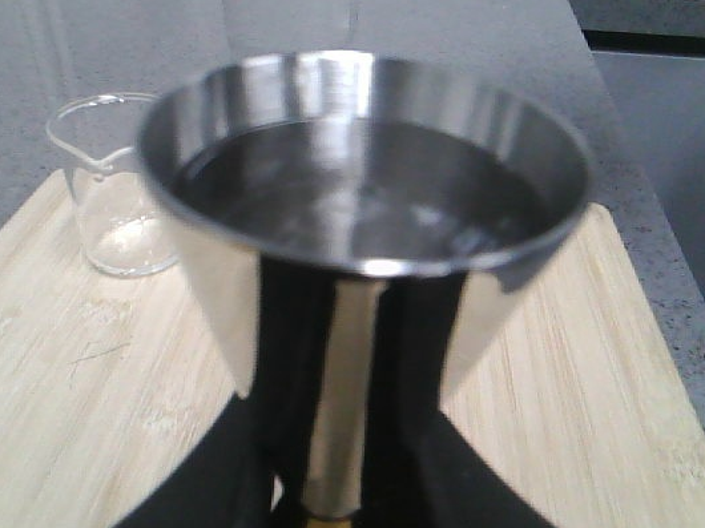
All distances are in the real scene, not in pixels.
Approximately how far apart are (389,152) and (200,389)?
14.3 cm

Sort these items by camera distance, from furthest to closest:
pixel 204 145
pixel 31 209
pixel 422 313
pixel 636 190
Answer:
pixel 636 190 > pixel 31 209 > pixel 204 145 > pixel 422 313

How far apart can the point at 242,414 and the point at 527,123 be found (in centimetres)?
5.9

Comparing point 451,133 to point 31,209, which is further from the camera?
point 31,209

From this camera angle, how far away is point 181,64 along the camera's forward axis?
0.501m

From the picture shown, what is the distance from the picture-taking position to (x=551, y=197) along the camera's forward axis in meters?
0.093

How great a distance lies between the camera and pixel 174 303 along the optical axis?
25.9cm

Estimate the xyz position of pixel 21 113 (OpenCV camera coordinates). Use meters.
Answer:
(-0.218, -0.099, 0.425)

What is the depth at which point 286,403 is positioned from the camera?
7.8 centimetres

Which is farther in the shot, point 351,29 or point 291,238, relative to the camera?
point 351,29

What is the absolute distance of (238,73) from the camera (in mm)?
99

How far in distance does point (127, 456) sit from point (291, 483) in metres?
0.143

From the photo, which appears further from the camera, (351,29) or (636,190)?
(351,29)

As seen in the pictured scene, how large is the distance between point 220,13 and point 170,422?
19.15 inches

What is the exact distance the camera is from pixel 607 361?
242 millimetres

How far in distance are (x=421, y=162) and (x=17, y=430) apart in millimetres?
170

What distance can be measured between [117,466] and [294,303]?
0.162m

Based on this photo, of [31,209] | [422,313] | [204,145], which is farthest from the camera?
[31,209]

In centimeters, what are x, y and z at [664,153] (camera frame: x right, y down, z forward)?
(36.6, -13.0, 78.2)

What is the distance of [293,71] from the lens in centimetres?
10.3

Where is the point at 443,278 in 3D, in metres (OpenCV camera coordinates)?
(0.008, 0.001, 0.061)

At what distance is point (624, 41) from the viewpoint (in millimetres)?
715

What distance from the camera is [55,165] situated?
374 millimetres
